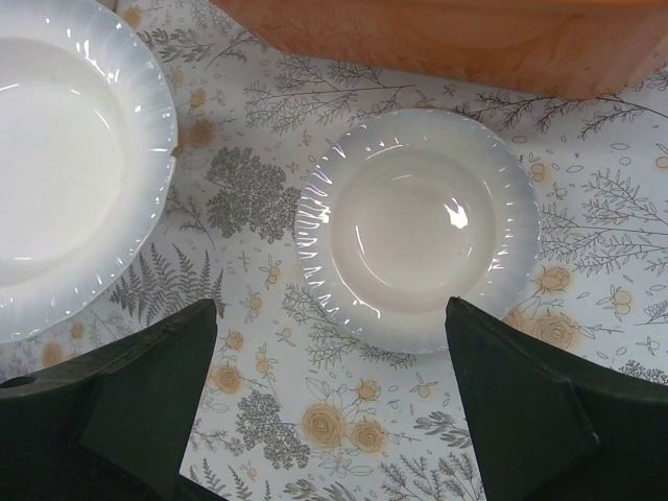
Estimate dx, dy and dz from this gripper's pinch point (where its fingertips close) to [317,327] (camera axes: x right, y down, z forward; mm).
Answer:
(-13, 46, 219)

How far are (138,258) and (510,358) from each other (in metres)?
0.44

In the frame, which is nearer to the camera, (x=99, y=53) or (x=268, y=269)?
(x=99, y=53)

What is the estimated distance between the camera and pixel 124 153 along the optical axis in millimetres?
246

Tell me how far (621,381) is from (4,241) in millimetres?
325

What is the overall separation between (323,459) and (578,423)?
338 mm

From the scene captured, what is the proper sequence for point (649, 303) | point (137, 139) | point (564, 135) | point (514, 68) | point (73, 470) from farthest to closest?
point (564, 135) > point (649, 303) > point (514, 68) > point (137, 139) > point (73, 470)

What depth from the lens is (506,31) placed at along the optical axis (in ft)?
0.68

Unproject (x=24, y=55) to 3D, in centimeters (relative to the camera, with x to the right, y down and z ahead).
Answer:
(-19.3, -12.4, 25.3)

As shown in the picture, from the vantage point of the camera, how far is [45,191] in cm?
26.4

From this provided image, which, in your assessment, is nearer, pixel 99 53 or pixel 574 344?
pixel 99 53

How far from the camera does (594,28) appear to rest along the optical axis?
0.18 meters

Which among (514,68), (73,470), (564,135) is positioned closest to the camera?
(73,470)

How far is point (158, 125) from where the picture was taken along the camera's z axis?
0.747 feet

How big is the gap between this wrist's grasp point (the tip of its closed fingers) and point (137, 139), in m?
0.16

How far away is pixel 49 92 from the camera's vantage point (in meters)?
0.26

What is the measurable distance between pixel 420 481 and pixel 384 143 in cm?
27.4

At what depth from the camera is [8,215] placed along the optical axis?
0.868ft

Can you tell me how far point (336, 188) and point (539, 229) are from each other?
15.3cm

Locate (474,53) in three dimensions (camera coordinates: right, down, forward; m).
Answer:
(0.086, -0.123, 0.249)

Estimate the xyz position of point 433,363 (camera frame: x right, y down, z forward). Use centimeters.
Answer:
(8.0, 8.8, 33.1)

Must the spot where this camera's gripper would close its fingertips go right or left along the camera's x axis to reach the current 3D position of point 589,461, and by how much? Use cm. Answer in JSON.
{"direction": "right", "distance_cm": 4.2}

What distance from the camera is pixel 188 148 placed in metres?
0.43

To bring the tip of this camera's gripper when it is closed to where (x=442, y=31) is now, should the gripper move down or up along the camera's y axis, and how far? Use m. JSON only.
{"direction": "up", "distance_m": 0.144}

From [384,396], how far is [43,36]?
34.6 cm

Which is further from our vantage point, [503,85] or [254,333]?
[254,333]

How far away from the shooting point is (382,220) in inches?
13.33
